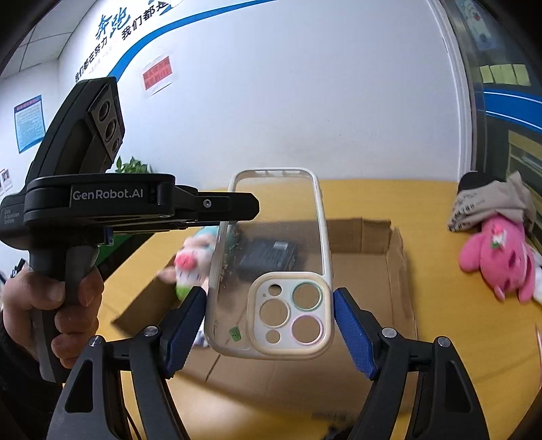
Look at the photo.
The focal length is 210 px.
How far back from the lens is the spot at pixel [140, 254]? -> 62.5 cm
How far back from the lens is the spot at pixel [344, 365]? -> 22.0 cm
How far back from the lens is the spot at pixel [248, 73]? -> 71.6 cm
